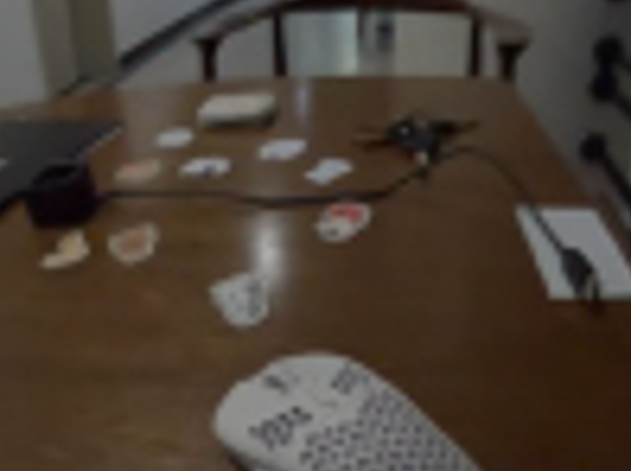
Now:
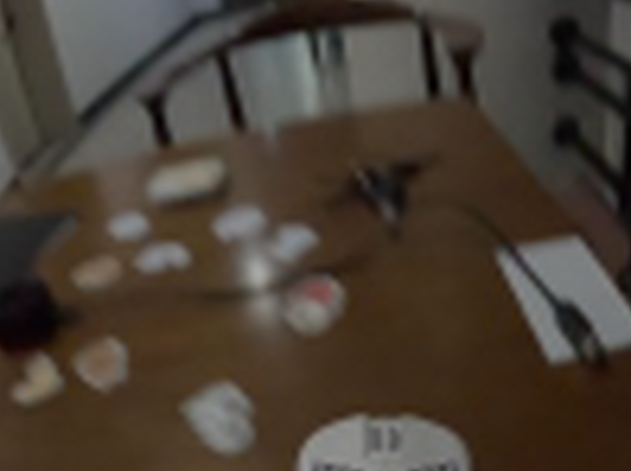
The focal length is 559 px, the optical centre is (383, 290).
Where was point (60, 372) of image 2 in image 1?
[90, 246]
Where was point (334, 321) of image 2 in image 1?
[358, 236]
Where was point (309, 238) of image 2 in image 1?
[344, 169]
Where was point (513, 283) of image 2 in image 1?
[527, 231]
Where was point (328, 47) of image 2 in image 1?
[375, 30]
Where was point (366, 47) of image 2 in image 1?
[415, 31]
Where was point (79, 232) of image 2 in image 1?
[125, 137]
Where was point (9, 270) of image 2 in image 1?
[50, 160]
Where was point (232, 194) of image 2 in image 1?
[278, 124]
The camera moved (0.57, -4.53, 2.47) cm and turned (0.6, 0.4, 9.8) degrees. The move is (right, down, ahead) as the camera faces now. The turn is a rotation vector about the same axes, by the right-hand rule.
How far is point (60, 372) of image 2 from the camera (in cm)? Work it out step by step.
Match in image 1: (90, 246)
Lens distortion: too large to triangulate
Estimated depth ≈ 31.7 cm
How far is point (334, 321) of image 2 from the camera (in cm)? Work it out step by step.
Match in image 1: (358, 236)
Lens distortion: small
With the camera's turn undone = (358, 236) rotated by (-0.6, -0.4, -9.8) degrees = (346, 247)
Parallax in y = 247 - 321 = -74 px
Pixels from centre = 247 - 290 = -43 px
Depth = (focal length · move down - pixels from centre · move ahead) / parallax = (559 · (-4.53) - (-43) · 2.47) / (-74) = (-2532.27 - (-106.21)) / (-74) = -2426.06 / (-74) = 32.8 cm
